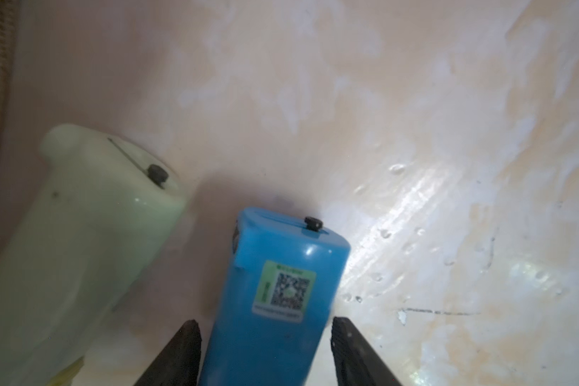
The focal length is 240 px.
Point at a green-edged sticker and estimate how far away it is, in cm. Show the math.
Position in the image: (286, 284)
Opposite edges: (276, 319), (290, 267)
Size in pixels = √((290 − 276)² + (319 − 267)²) = 54 px
True size ≈ 1.5 cm
Depth = focal length × true size / size in pixels = 240 × 1.5 / 54 = 6.7 cm
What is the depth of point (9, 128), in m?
0.087
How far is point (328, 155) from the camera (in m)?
0.089
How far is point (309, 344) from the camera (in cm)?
7.2
